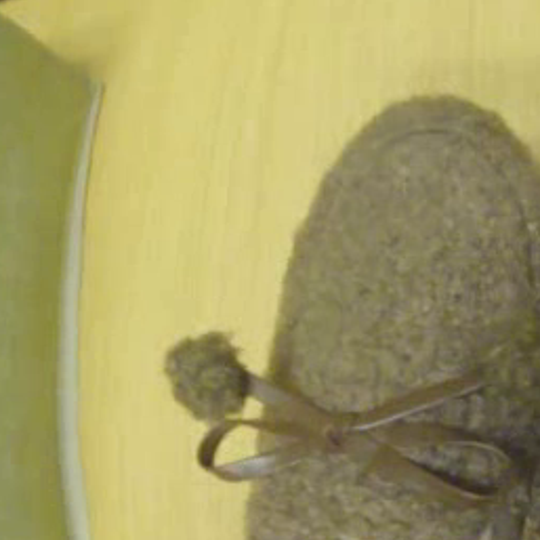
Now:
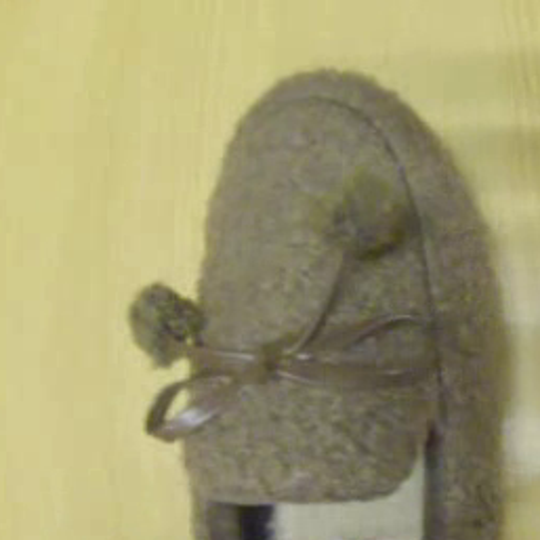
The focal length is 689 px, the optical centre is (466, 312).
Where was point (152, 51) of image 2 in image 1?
out of view
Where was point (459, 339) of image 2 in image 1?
moved
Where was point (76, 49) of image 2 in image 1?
out of view
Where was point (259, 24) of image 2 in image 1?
out of view
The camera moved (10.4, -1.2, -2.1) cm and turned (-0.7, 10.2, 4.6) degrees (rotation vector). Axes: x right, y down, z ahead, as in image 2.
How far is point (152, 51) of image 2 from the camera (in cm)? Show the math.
Match in image 1: out of view, so can't triangulate
Estimated depth ≈ 27.4 cm
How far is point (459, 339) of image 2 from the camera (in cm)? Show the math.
Match in image 1: it moved, so can't triangulate
Estimated depth ≈ 17.3 cm
